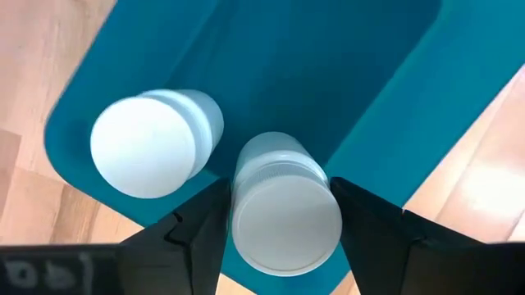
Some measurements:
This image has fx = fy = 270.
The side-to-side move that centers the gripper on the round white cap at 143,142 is 1.9 inches left.
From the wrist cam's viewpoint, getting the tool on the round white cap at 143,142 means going up.
